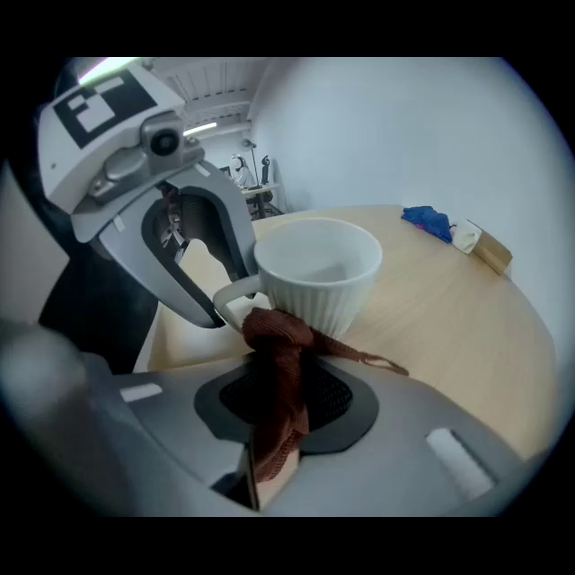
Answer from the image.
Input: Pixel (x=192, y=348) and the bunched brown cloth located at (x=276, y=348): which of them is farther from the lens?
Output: pixel (x=192, y=348)
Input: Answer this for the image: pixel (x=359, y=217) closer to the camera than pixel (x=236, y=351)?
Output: no
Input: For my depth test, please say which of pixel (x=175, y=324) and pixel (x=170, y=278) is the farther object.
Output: pixel (x=175, y=324)
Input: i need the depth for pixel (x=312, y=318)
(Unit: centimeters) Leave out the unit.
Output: 9.4
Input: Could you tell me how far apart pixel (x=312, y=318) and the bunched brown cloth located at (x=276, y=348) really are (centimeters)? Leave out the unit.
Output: 3.6
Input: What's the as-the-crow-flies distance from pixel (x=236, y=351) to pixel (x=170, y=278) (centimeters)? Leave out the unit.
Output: 11.2
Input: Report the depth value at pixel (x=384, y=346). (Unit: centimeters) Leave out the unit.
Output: 13.1
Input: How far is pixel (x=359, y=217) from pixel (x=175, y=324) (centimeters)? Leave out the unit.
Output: 57.1
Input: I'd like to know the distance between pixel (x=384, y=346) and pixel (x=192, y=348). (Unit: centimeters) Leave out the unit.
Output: 23.8
